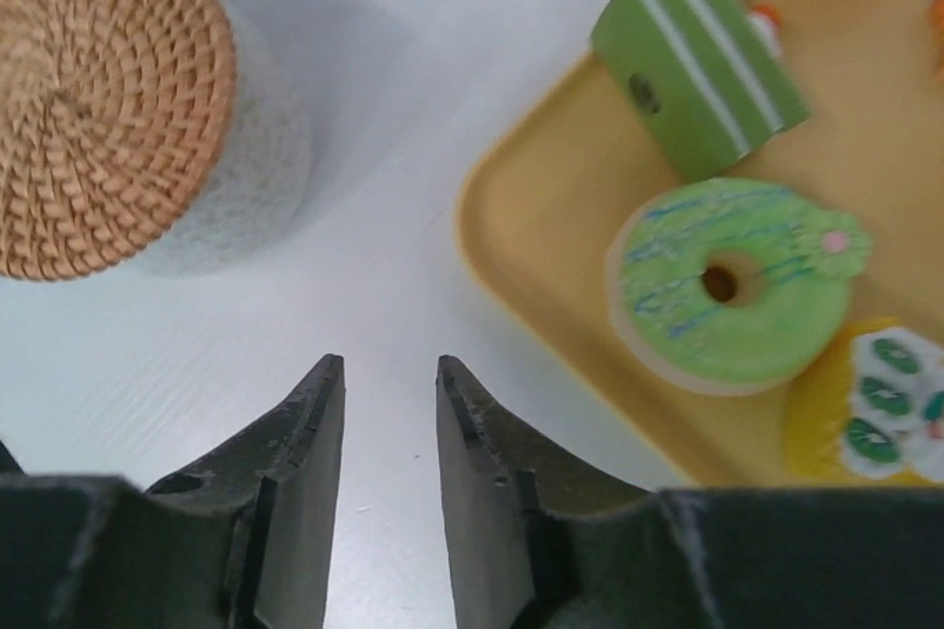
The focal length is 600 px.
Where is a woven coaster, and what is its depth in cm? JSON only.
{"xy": [68, 112], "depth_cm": 15.4}
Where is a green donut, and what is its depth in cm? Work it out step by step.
Pixel: (734, 262)
Opposite edges: (682, 385), (772, 183)
Apparent size = sqrt((772 - 682)**2 + (385 - 183)**2) = 221 px
Physical size ~ 6.6 cm
Distance from the camera = focal length * physical size / apparent size = 600 * 6.6 / 221 = 17.9 cm
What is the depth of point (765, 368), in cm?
16.9
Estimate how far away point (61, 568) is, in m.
0.031
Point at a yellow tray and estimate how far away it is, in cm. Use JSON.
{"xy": [872, 159], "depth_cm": 19.9}
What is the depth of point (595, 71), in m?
0.221
